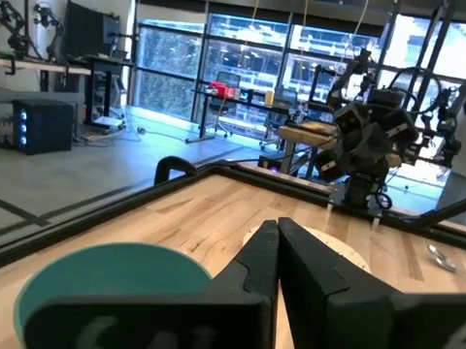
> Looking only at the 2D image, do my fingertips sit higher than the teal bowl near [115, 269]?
Yes.
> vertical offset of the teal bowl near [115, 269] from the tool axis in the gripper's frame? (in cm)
13.5 cm down.
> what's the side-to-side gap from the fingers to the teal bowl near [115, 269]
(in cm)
14.0 cm to the left.
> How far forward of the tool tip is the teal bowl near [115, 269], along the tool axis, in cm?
16.1 cm.
